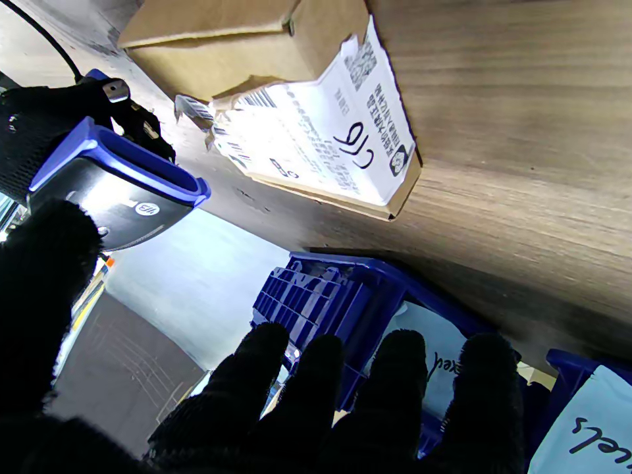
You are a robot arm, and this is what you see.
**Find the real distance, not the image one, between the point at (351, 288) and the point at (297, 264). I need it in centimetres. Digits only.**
19.3

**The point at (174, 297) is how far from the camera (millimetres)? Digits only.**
893

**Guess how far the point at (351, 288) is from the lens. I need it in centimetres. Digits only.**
33.9

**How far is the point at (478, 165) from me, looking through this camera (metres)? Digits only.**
0.159

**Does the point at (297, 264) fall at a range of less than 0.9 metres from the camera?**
Yes.

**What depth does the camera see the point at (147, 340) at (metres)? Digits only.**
0.874

